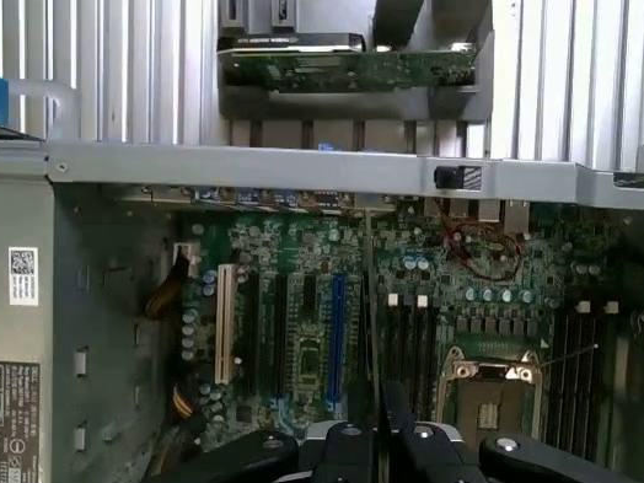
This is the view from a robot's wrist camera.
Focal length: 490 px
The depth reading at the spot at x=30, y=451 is 8.4in.
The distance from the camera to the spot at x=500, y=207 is 12.9in.
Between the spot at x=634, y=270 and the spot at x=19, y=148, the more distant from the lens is the spot at x=634, y=270.
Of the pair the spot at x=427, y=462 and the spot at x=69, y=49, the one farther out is the spot at x=69, y=49.
